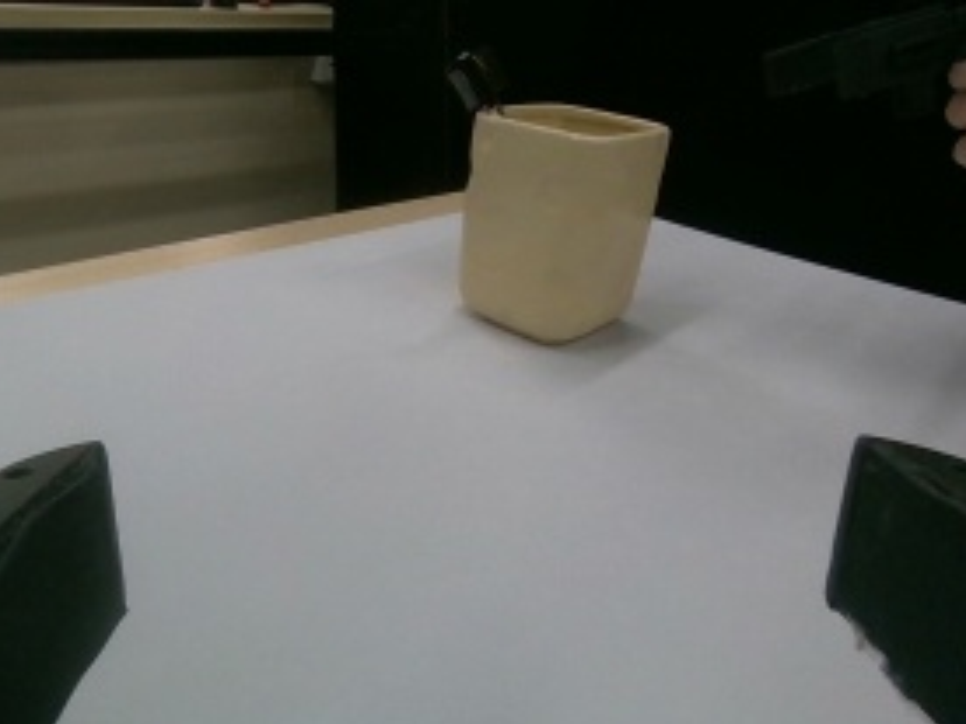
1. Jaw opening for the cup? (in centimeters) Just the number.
9.8
